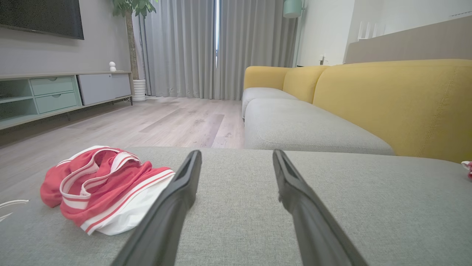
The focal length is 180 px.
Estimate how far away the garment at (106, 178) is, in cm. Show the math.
True span: about 13.2 cm
Endpoints: (75, 223), (126, 152)
Apparent span = sqrt((126 - 75)^2 + (223 - 152)^2) = 87 px
Distance = focal length * true span / apparent span = 180 * 13.2 / 87 = 27.3 cm
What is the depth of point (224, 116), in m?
2.382
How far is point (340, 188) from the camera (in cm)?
32.4
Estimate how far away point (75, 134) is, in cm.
153.7
